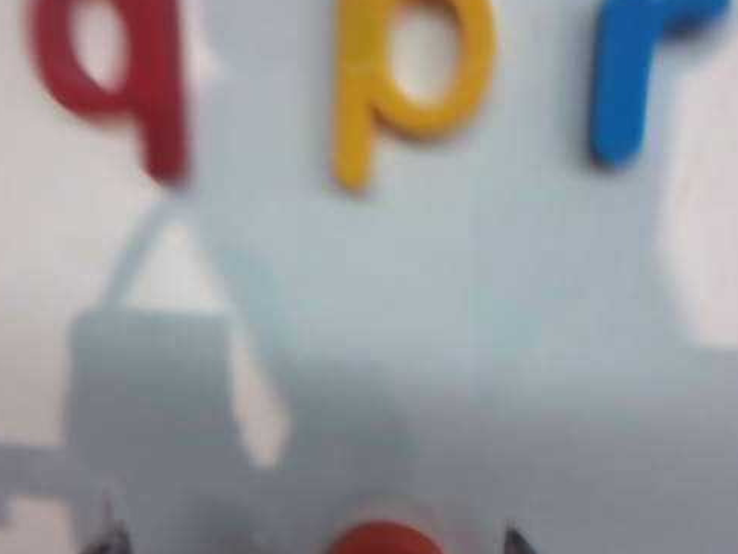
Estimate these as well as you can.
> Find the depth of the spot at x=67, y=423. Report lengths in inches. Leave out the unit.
5.0
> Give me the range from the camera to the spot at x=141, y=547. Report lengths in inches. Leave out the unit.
5.2
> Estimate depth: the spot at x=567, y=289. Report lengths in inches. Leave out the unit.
4.2
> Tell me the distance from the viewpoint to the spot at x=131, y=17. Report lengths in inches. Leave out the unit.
4.1
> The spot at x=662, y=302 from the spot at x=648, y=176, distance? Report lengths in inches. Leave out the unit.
0.8
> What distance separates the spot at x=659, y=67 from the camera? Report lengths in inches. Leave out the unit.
3.8
